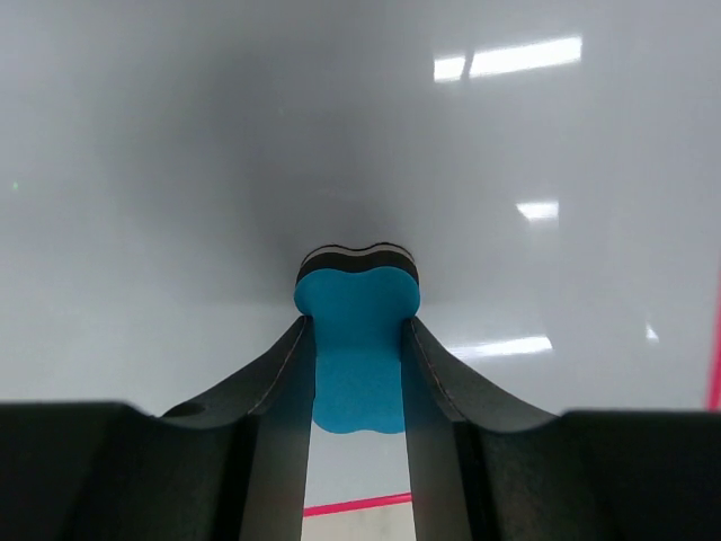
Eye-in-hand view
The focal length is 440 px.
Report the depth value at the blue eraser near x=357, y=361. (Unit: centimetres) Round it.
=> 15 centimeters
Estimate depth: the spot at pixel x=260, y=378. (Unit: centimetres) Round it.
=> 9 centimeters
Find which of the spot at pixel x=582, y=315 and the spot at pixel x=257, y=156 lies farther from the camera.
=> The spot at pixel x=582, y=315
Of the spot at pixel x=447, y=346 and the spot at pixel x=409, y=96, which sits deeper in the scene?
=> The spot at pixel x=447, y=346
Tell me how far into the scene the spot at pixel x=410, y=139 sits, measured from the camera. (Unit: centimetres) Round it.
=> 15 centimeters
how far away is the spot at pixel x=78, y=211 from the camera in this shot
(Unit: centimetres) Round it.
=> 16 centimeters
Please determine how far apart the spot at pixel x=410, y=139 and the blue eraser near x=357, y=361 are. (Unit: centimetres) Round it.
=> 8 centimeters
